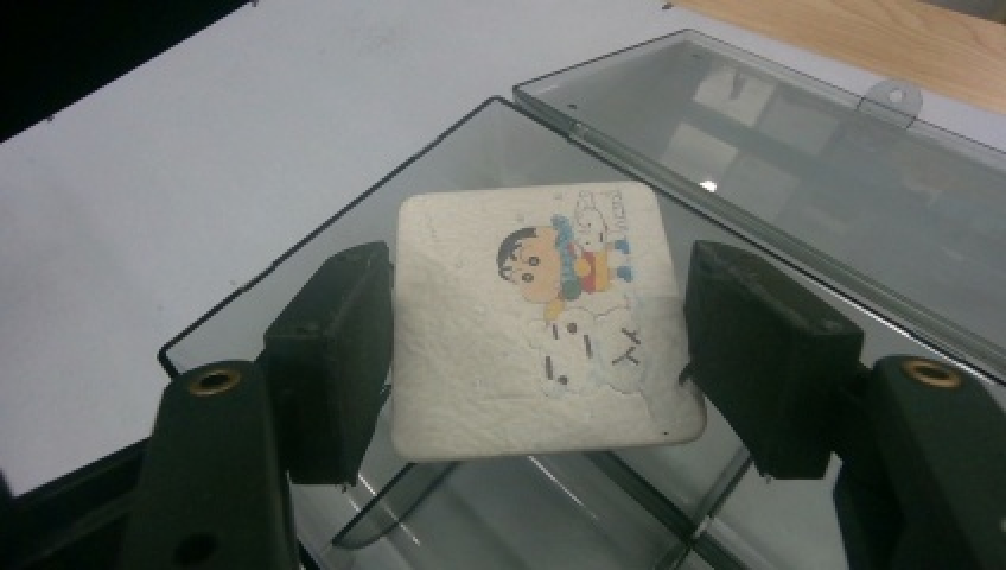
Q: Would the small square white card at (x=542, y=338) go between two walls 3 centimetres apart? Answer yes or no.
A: no
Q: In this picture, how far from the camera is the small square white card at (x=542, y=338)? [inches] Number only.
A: 3.5
